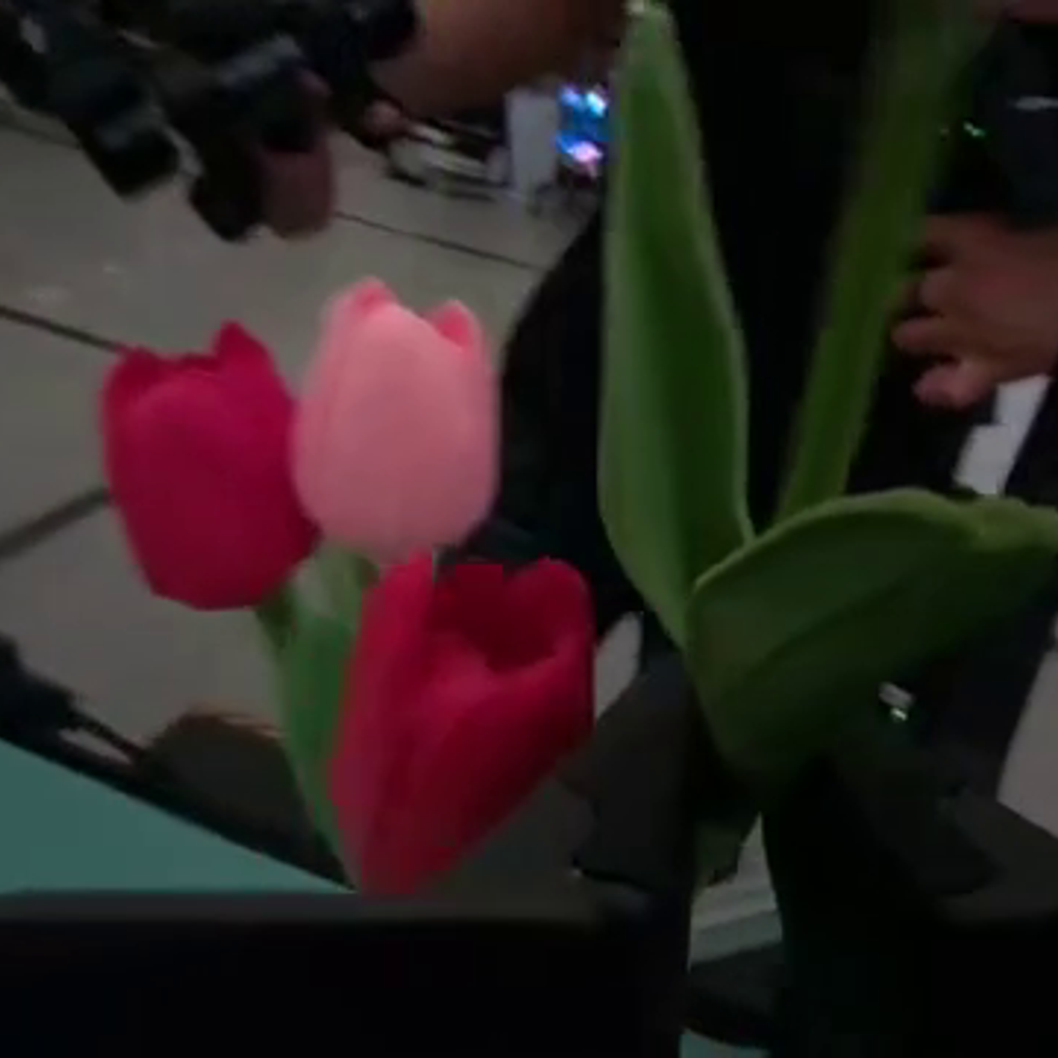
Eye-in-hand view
1. will need to grip the pink tulip at [195, 412], how wide is it
Measure in metres. Digits only.
0.028
2. Give the true size of the pink tulip at [195, 412] along its longest axis. Measure in metres. Digits only.
0.041
3. If I'm looking through this camera, how far away is the pink tulip at [195, 412]? Measure in metres. Digits only.
0.151
